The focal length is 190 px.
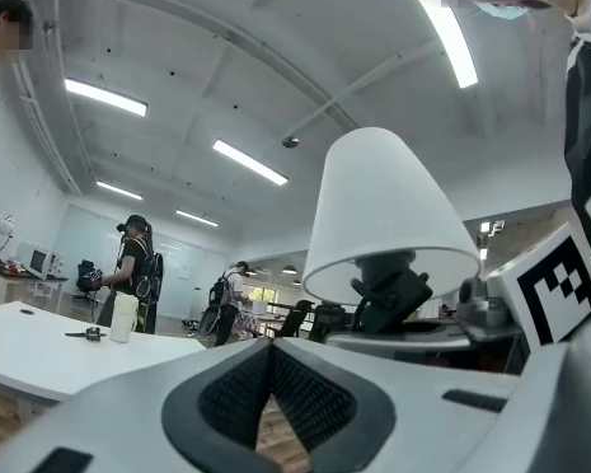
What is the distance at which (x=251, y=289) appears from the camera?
550.6cm

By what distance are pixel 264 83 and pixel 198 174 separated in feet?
9.350

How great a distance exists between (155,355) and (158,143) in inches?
163.86

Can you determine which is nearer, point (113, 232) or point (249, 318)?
point (249, 318)

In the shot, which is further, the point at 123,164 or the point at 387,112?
the point at 123,164

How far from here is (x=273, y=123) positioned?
2.738 m

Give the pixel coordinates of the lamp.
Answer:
[388,219]

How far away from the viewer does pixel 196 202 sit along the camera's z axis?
530.3cm

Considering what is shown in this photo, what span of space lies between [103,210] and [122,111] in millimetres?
3140

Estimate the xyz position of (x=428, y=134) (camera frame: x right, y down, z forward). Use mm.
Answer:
(1908, -1455, 2319)

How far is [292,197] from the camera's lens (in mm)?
4699

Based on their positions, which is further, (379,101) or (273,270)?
(273,270)

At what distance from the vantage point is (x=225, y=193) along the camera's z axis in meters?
4.894

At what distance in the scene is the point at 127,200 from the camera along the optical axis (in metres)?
4.301

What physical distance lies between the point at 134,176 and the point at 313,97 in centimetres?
488.6

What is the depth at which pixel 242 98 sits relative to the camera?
232.1 centimetres

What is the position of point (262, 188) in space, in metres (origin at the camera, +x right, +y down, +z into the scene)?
(-0.785, -1.162, 4.527)

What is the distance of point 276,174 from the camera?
104.40 inches
